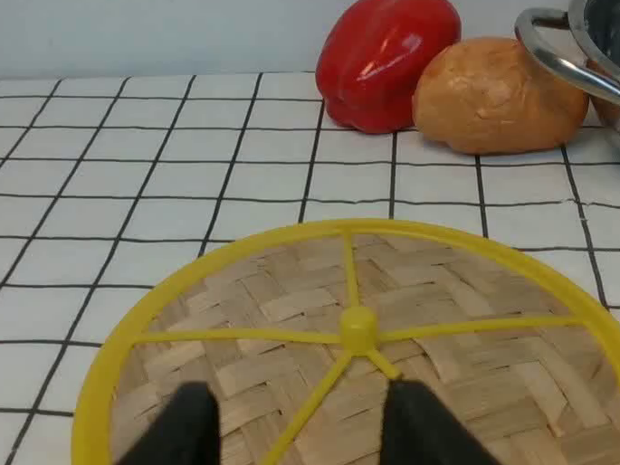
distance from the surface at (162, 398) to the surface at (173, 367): 0.017m
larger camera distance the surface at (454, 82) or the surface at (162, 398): the surface at (454, 82)
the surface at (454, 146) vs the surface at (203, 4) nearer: the surface at (454, 146)
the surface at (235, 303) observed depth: 0.341m
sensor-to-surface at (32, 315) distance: 0.381m
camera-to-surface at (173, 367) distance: 0.312m
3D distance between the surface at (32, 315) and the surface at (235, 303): 0.108m
